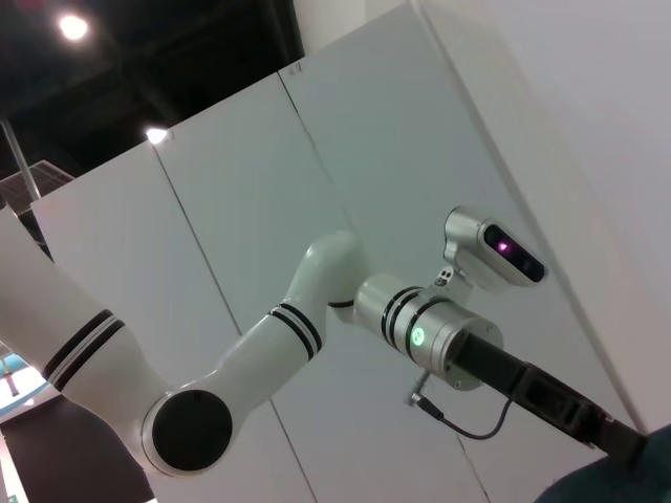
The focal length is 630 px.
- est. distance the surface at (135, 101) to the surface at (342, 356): 147in
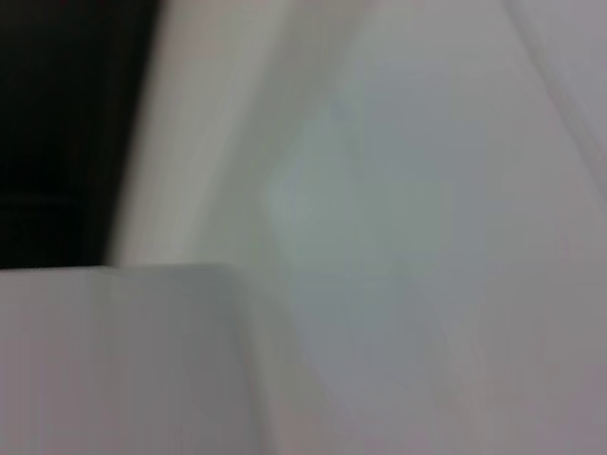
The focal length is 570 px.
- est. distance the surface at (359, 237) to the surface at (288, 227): 7in
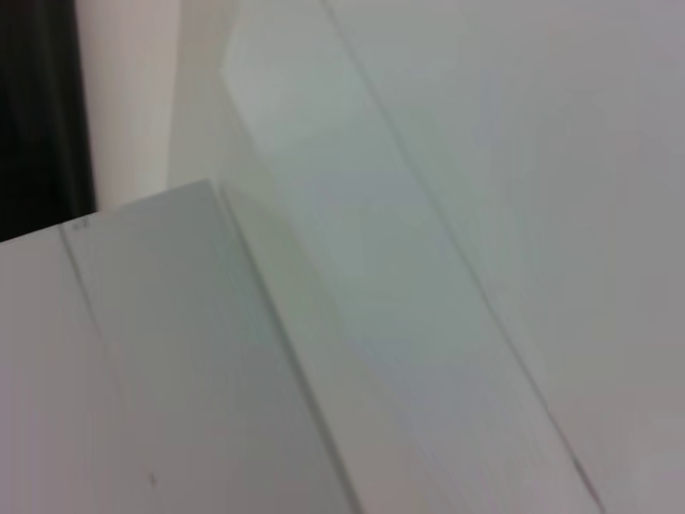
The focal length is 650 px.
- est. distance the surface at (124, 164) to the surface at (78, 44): 22in
